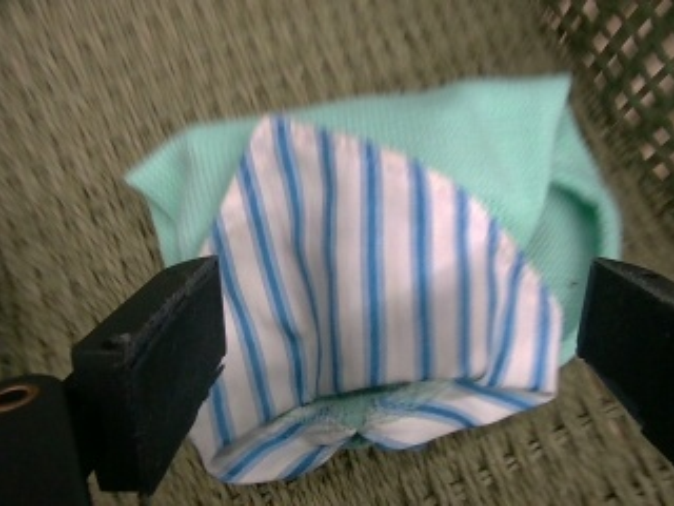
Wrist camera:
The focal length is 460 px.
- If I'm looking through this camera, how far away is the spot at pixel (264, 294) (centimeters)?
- about 14.7cm
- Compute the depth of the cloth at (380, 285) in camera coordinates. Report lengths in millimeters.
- about 137mm
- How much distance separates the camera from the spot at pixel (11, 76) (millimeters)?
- about 207mm
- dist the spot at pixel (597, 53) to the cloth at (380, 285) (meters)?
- about 0.136m
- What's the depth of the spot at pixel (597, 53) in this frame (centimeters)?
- about 17.9cm
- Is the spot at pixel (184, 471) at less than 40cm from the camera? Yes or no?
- yes
